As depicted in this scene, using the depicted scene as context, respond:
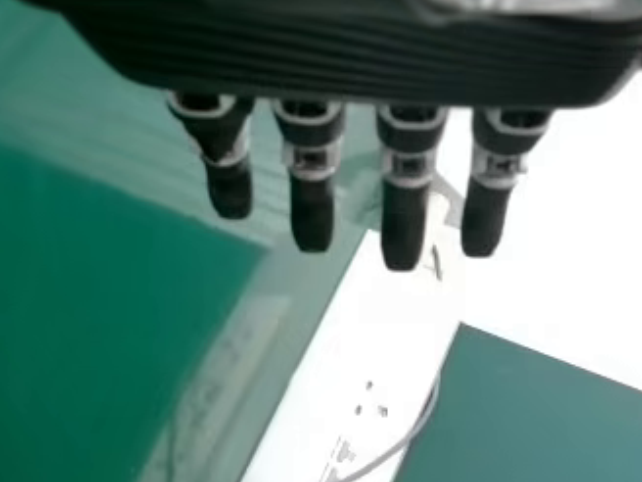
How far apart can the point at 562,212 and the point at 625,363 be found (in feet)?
0.51

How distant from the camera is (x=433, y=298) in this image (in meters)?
0.65

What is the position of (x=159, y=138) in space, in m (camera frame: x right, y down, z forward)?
(-0.071, -0.045, 0.333)

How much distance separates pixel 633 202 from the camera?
0.70 meters

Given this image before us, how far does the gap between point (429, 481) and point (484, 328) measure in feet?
0.46

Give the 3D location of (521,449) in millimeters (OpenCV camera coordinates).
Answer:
(160, 167, 589)

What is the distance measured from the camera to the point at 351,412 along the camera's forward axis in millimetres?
595

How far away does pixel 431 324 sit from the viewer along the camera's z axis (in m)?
0.64

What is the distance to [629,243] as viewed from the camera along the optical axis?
0.68 metres

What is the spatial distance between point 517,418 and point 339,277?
189 millimetres

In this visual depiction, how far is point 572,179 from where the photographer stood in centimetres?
71.8

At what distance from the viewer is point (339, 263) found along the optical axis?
2.144 ft

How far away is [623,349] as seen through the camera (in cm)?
62.9

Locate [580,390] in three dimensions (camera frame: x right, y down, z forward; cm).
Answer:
(21.6, 12.5, 61.2)

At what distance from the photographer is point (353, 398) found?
23.64 inches

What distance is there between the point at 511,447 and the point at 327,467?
5.85 inches
